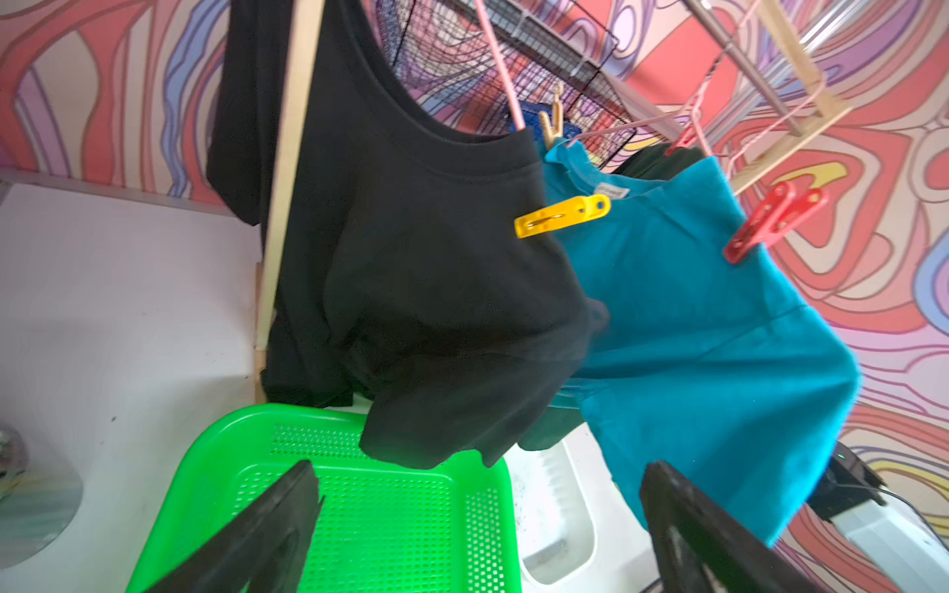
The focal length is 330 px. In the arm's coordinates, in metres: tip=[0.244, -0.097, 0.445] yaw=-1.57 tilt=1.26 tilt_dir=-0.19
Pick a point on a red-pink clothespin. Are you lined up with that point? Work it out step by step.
Red-pink clothespin: pixel (771, 221)
Spot straight below the gripper: (275, 579)
Gap right in the image ≈ 0.153 m
Gap up in the image ≈ 0.131 m
Image right, in the arm's axes = (cos(yaw), sin(yaw)) = (cos(-1.57), sin(-1.57)) = (0.001, -1.000)
Image up, in the arm's axes = (-sin(yaw), cos(yaw)) = (1.000, 0.001)
Move = gap right × image right + gap up × image up = 0.153 × (0.001, -1.000) + 0.131 × (1.000, 0.001) = (0.131, -0.153) m
New position = tip + move = (0.244, -0.097) + (0.131, -0.153) = (0.375, -0.250) m
Length of the move = √(0.131² + (-0.153)²) = 0.201 m
Lined up (within 0.02 m)? 0.201 ≥ 0.02, so no
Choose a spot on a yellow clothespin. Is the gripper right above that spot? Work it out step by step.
Yellow clothespin: pixel (562, 215)
Spot straight below the gripper: (275, 579)
Gap right in the image ≈ 0.045 m
Gap up in the image ≈ 0.129 m
Image right, in the arm's axes = (cos(yaw), sin(yaw)) = (cos(-1.57), sin(-1.57)) = (0.001, -1.000)
Image up, in the arm's axes = (-sin(yaw), cos(yaw)) = (1.000, 0.001)
Move = gap right × image right + gap up × image up = 0.045 × (0.001, -1.000) + 0.129 × (1.000, 0.001) = (0.129, -0.045) m
New position = tip + move = (0.244, -0.097) + (0.129, -0.045) = (0.373, -0.142) m
Length of the move = √(0.129² + (-0.045)²) = 0.137 m
Lined up (within 0.02 m)? 0.137 ≥ 0.02, so no
